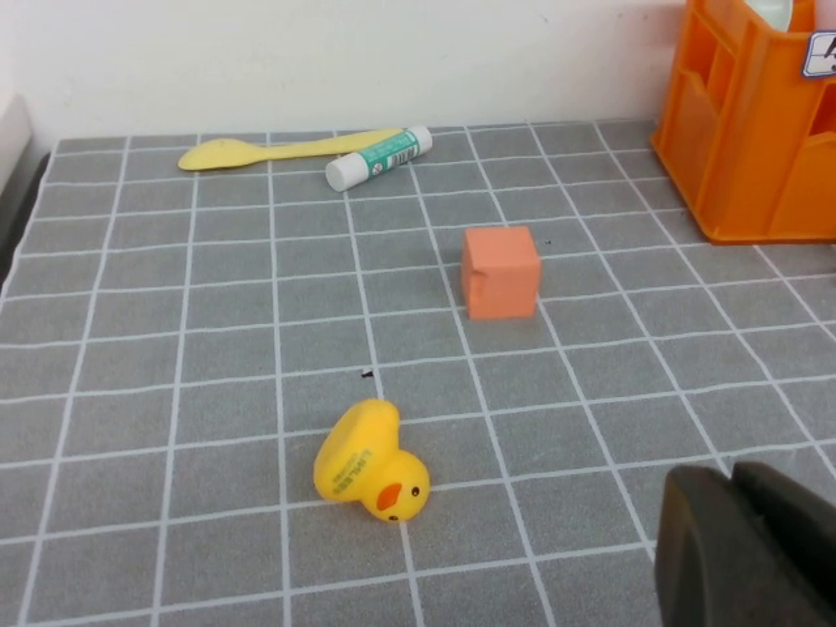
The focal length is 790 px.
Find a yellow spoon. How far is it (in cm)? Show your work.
Position in the image: (218, 153)
Opposite edges: (181, 157), (385, 138)
Apparent size = √((385 - 181)² + (157 - 138)²) = 205 px
Physical size ≈ 14.5 cm
Distance from the camera = focal length × physical size / apparent size = 790 × 14.5 / 205 = 55.9 cm
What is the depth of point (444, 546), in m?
0.329
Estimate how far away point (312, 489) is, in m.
0.350
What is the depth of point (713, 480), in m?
0.104
